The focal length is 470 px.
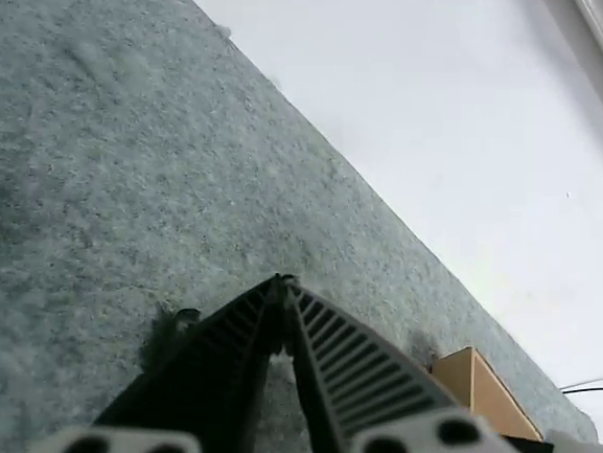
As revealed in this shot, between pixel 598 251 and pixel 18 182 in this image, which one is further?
pixel 598 251

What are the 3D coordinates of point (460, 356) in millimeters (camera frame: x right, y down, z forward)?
(134, 109, 397)

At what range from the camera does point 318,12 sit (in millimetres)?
406

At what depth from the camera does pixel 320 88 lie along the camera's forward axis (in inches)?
17.60

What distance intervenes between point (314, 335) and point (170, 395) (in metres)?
0.034

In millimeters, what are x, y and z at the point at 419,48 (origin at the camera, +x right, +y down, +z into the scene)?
(105, -157, 416)

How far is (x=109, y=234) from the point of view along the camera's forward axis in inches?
8.94

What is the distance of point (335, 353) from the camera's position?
10.2 cm

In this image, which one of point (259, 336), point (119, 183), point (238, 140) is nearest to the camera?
point (259, 336)

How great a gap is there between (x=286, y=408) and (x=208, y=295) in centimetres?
7.5

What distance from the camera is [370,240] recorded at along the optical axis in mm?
441

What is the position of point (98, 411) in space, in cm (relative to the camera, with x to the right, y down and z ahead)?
(-7.8, 7.2, 18.5)

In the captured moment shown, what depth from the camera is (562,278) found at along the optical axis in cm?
56.5

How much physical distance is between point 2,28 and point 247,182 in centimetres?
16.3

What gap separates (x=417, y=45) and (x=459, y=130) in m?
0.095

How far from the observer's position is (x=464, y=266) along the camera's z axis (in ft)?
1.864

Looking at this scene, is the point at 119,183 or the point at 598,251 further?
the point at 598,251

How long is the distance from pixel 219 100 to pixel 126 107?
9.4 cm

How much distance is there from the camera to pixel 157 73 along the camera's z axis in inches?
12.52

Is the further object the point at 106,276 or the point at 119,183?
the point at 119,183

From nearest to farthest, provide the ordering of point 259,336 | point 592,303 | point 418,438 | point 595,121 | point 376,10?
point 418,438, point 259,336, point 376,10, point 595,121, point 592,303

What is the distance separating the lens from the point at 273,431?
245 mm

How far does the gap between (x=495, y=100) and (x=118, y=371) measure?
0.394 m
